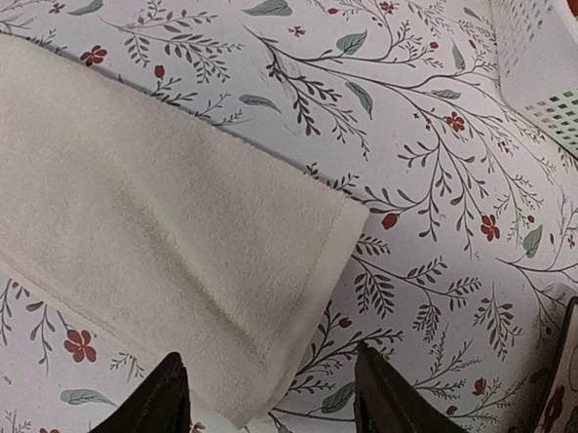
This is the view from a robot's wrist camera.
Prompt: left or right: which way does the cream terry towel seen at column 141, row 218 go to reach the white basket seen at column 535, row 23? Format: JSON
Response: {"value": "right"}

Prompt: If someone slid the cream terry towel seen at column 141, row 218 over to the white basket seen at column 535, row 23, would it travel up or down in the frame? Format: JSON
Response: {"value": "up"}

